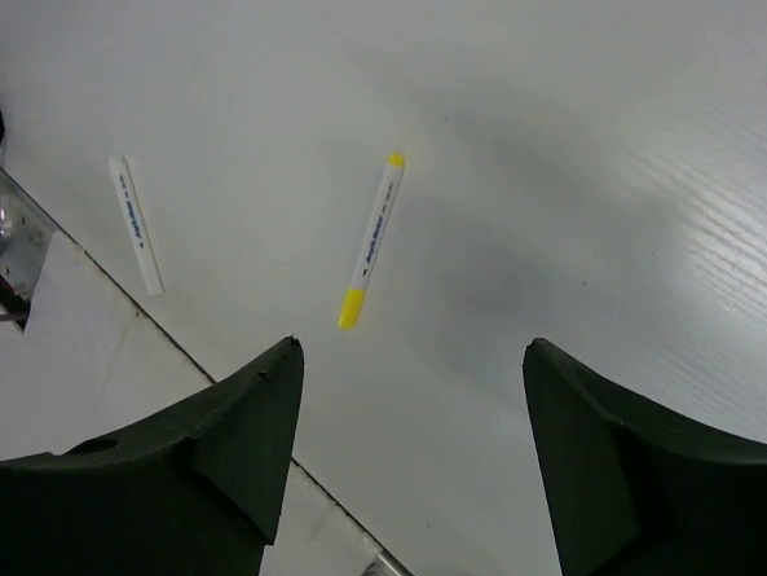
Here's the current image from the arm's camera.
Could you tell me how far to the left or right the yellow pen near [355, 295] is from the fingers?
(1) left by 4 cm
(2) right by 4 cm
1
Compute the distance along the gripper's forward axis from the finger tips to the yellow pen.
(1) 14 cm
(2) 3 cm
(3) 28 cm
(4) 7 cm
1
